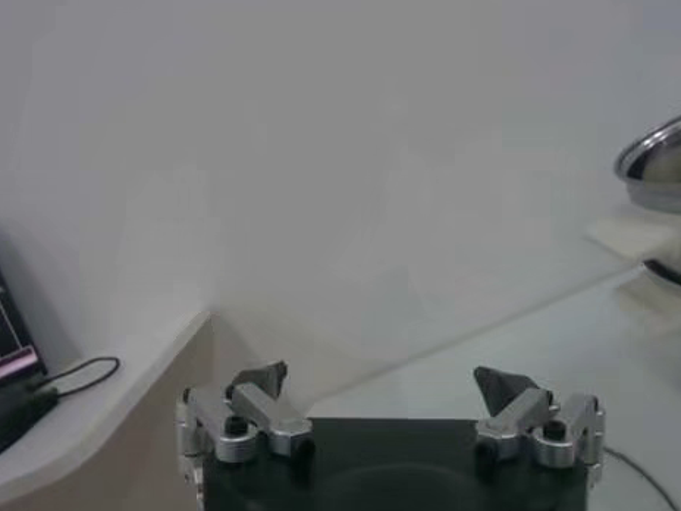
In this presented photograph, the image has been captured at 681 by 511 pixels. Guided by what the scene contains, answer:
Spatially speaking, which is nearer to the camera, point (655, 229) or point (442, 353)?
point (655, 229)

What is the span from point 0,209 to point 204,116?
322 millimetres

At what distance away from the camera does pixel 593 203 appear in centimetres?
62.9

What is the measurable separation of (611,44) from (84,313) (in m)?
0.80

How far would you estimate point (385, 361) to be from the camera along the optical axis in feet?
2.31

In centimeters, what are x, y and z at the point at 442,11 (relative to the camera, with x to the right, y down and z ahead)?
(12.5, -29.9, 58.4)

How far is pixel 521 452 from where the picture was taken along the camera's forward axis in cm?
14.7

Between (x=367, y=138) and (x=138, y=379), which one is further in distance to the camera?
(x=367, y=138)

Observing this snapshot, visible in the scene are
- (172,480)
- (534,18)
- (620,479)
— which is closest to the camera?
(620,479)

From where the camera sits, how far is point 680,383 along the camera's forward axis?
0.43 m

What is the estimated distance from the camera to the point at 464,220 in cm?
64.6

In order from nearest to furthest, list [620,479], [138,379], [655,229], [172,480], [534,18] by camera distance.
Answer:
[655,229] → [620,479] → [138,379] → [534,18] → [172,480]

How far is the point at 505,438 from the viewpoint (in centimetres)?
14.4

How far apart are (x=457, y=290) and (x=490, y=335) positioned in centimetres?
7.8

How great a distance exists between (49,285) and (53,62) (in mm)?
306

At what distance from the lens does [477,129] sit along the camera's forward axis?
616mm

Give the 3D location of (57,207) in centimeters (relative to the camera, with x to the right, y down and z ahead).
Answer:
(-38.9, -6.6, 68.1)

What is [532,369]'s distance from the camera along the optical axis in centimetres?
55.4

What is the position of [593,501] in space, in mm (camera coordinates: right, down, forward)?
(196, 190, 362)

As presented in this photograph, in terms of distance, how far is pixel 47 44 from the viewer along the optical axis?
2.052ft

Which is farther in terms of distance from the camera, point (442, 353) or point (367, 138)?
point (442, 353)

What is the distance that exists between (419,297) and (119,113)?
18.47 inches

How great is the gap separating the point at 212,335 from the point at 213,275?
3.62 inches
